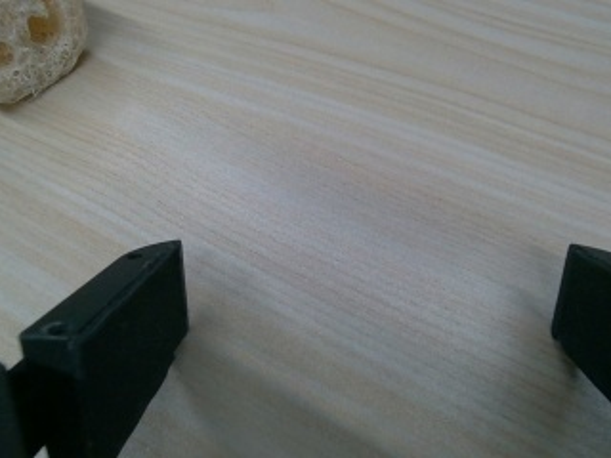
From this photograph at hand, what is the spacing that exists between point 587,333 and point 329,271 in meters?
0.057

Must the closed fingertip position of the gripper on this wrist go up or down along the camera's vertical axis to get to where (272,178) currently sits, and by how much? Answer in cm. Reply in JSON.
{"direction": "up", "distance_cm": 2.1}

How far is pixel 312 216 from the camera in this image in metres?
0.114

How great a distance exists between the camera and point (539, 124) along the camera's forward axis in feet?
0.412

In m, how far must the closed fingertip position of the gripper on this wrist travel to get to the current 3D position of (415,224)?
0.017

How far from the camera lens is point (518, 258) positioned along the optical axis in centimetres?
10.6

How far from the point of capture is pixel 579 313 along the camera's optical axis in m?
0.076

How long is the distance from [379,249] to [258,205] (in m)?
0.035

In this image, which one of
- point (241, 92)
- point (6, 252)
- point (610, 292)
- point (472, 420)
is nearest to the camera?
point (610, 292)

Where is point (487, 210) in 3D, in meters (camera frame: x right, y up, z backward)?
(0.051, 0.005, -0.113)

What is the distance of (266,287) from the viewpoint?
0.106m

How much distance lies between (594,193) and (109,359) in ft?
0.412

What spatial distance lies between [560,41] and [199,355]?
0.517 feet

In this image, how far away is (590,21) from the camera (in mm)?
147

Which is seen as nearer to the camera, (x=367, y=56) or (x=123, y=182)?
(x=123, y=182)

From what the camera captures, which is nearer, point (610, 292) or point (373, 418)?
point (610, 292)

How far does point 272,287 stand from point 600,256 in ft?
0.233

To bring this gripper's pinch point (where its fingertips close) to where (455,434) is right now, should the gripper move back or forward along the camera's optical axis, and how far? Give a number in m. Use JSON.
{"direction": "back", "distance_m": 0.024}

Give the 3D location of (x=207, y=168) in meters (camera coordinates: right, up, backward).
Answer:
(-0.029, 0.018, -0.124)

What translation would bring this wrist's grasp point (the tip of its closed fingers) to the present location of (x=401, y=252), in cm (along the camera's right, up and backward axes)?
(1.0, 0.0, 0.4)

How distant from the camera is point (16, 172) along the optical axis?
126mm

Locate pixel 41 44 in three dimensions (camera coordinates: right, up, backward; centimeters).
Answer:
(-8.1, 5.7, -13.1)

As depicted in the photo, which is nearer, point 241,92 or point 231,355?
point 231,355

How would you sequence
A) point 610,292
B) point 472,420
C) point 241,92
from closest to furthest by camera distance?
point 610,292 → point 472,420 → point 241,92

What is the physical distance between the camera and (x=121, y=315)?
6.4cm

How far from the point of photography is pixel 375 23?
5.96 inches

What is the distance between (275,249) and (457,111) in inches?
2.88
